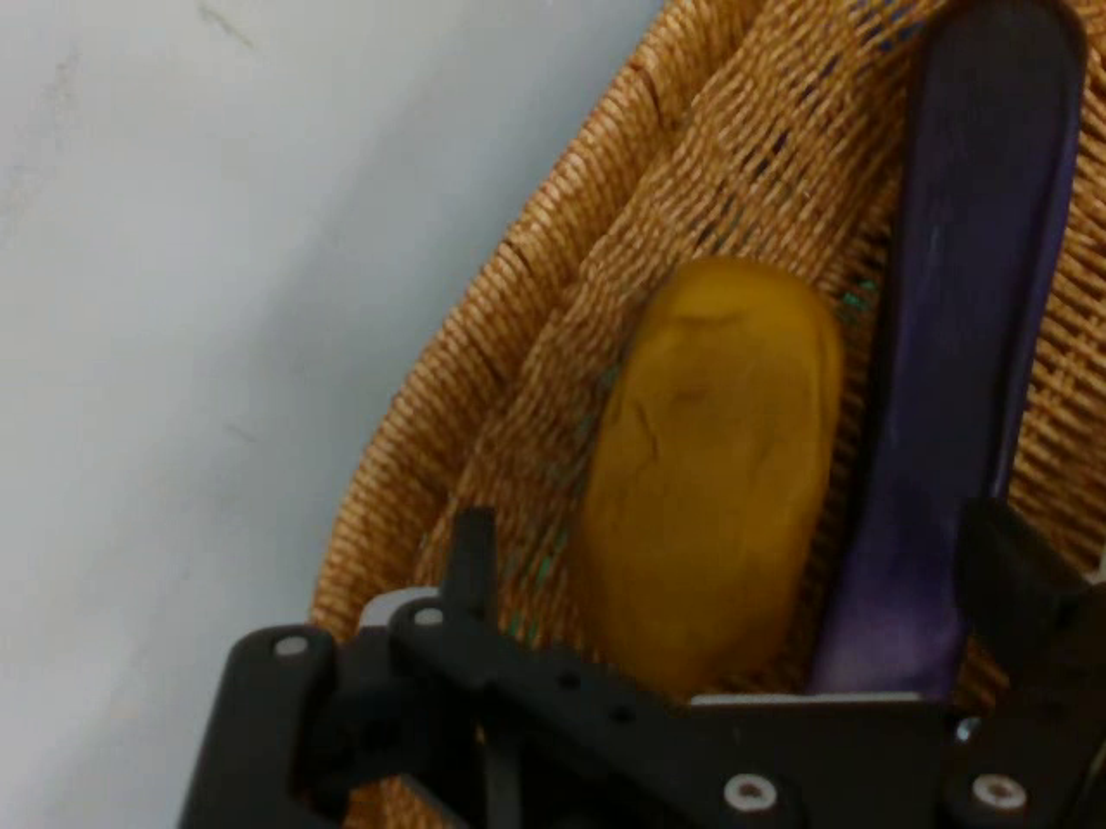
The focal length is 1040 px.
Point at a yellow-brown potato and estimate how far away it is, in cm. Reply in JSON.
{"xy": [707, 465], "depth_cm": 21.0}
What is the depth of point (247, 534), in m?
0.282
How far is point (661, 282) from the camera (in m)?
0.252
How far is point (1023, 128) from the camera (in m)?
0.230
